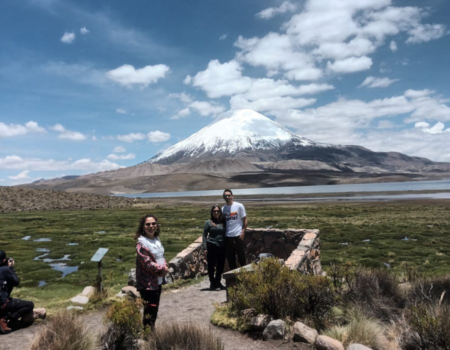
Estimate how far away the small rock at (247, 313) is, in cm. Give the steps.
Opposite edges: (240, 312), (255, 312)
Physical span ≈ 33.5 cm
Apparent span = 255 - 240 = 15 px
Focal length ≈ 320 px
Distance from the camera = focal length × physical span / apparent span = 320 × 33.5 / 15 = 714.7 cm
